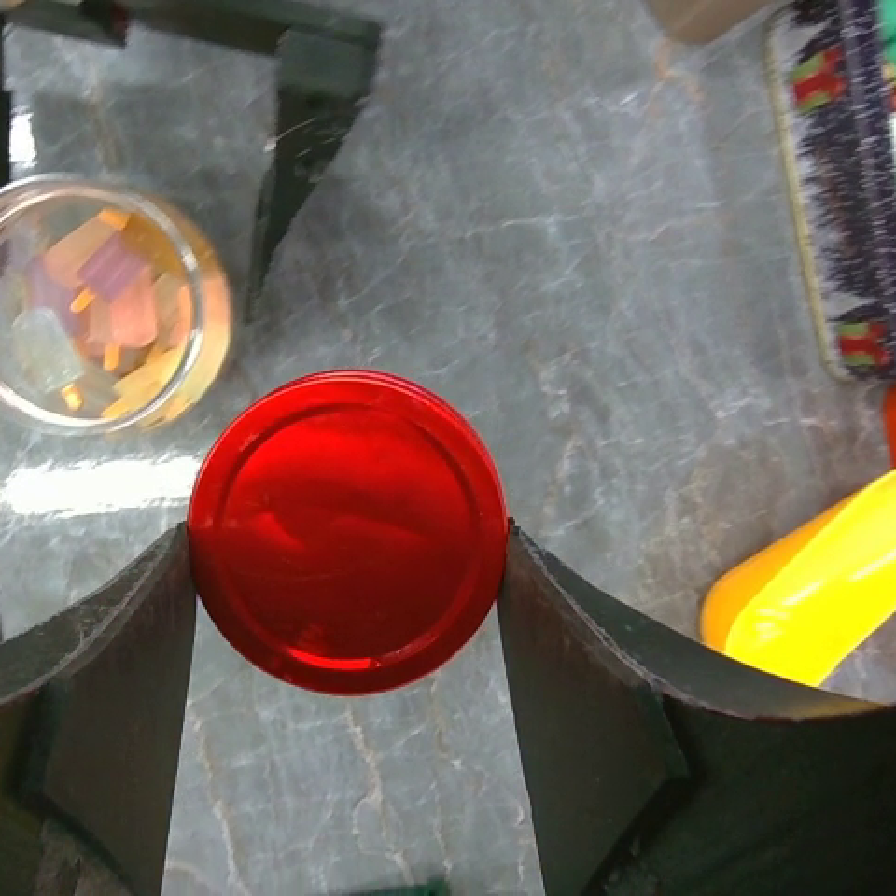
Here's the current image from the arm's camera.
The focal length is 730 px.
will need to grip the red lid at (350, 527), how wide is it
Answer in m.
Roughly 0.06 metres.
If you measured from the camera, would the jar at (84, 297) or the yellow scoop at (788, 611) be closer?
I'd say the jar.
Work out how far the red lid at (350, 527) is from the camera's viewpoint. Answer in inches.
It's roughly 6 inches from the lens.
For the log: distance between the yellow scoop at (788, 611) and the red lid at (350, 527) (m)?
I get 0.25 metres.
